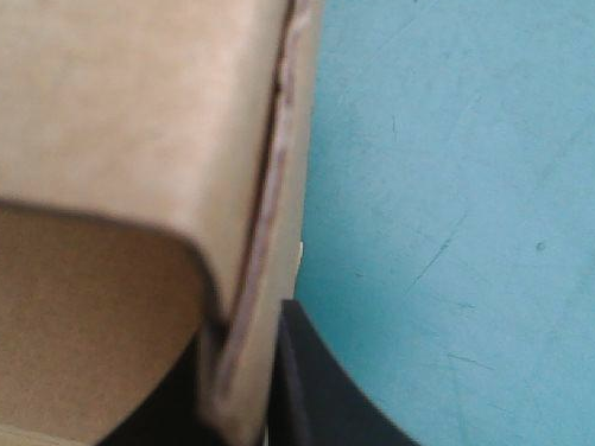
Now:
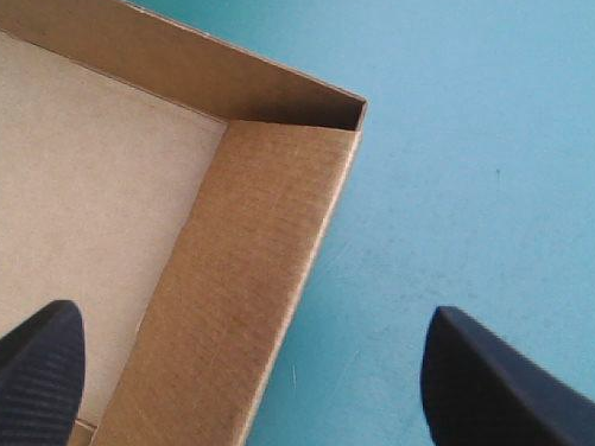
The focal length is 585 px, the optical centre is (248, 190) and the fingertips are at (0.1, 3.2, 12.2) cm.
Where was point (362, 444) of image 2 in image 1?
[484, 202]
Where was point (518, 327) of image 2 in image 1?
out of view
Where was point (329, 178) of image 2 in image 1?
out of view
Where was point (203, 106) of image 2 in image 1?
out of view
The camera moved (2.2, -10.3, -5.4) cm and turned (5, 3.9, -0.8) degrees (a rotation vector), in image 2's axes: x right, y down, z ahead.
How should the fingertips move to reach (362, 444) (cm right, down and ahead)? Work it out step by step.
Match in image 1: (484, 202)
Lens distortion: small
Corrected for the turn = (484, 202) rotated by (-5, -3.9, 0.8) degrees = (440, 255)
Parallax in y = 255 - 444 = -189 px
Pixels from centre = 255 - 190 = 65 px
Depth = (focal length · move down - pixels from centre · move ahead) / parallax = (585 · (-10.3) - 65 · (-5.4)) / (-189) = (-6025.5 - (-351)) / (-189) = -5674.5 / (-189) = 30.0 cm
Right of the camera ≈ 5.8 cm
Down from the camera ≈ 12.9 cm
Offset = (right, down, depth) - fingertips = (5.8, 12.9, 30.0) - (0.1, 3.2, 12.2) = (5.7, 9.7, 17.8) cm
If I closed now, would that point be between the fingertips? no
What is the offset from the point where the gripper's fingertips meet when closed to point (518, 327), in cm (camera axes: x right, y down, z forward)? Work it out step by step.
Match in image 1: out of view, so can't triangulate
Estimated depth ≈ 31.0 cm
Right of the camera = (x - centre x) · depth / focal length = (518 - 248) · 31.0 / 585 = 14.3 cm
Down from the camera = (y - centre y) · depth / focal length = (327 - 190) · 31.0 / 585 = 7.3 cm
Offset = (right, down, depth) - fingertips = (14.3, 7.3, 31.0) - (0.1, 3.2, 12.2) = (14.2, 4.1, 18.8) cm
If I closed now, would that point be between the fingertips? no
